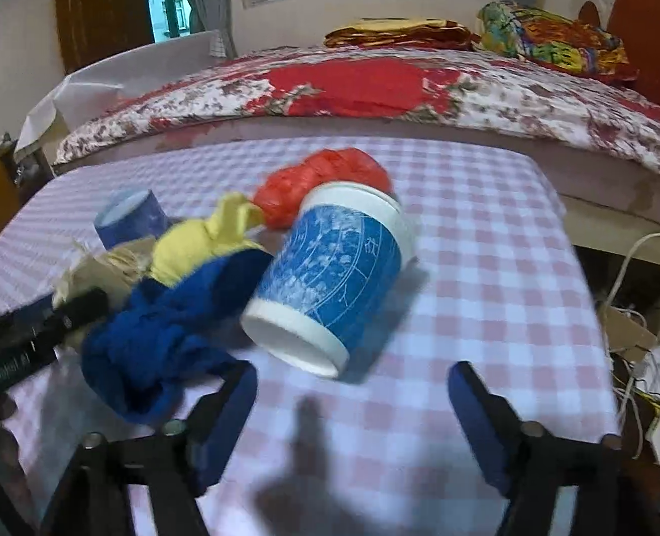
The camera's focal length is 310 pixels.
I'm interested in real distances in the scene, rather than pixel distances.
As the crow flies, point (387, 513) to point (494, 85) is 0.473 meters.
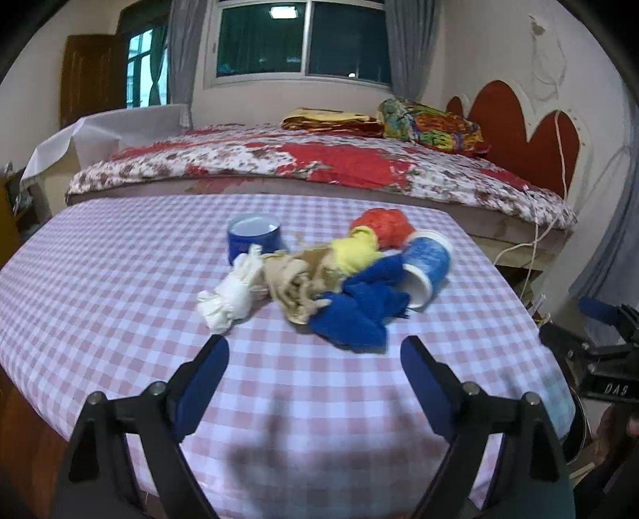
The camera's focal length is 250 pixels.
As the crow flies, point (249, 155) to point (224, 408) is 0.544 meters.
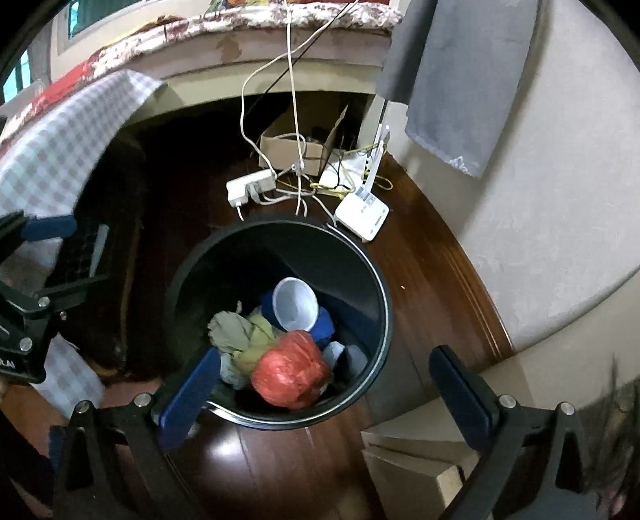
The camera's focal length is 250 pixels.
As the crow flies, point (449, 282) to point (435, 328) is 0.136 meters.
